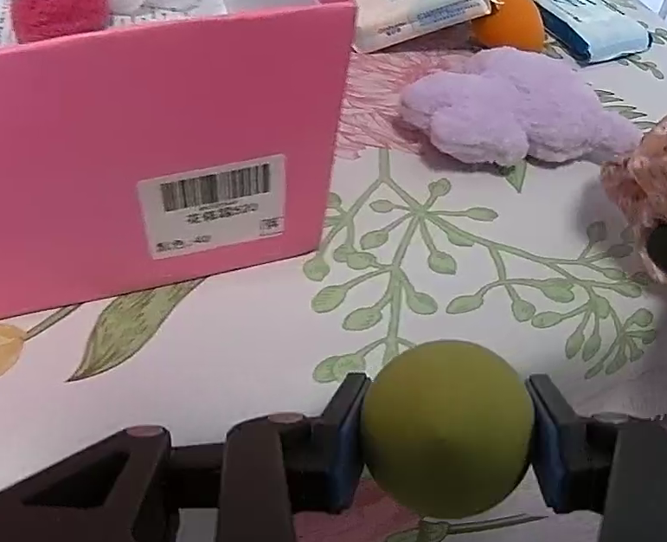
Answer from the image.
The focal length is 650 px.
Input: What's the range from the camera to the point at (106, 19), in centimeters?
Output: 34.3 centimeters
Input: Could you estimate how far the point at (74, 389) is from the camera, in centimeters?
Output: 20.7 centimeters
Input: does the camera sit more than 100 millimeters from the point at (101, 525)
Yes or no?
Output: no
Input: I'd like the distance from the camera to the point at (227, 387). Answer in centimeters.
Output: 21.4 centimeters
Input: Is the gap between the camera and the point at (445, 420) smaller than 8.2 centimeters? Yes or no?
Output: no
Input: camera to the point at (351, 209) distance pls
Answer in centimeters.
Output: 27.4 centimeters
